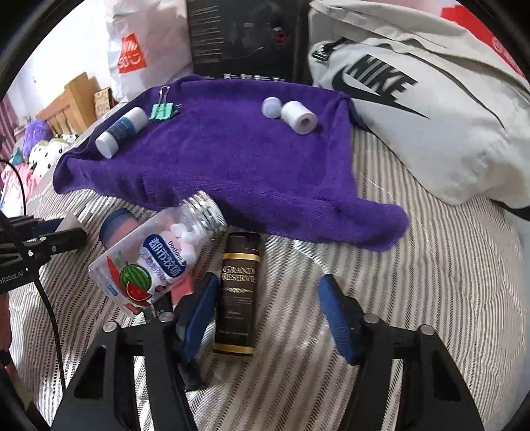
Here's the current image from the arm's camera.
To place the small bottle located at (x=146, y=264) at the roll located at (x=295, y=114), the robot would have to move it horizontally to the right in the image.
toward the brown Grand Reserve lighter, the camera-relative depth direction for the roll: closer
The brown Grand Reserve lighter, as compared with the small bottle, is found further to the right in the image.
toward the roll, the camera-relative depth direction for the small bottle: farther
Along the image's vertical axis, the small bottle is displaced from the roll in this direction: down.
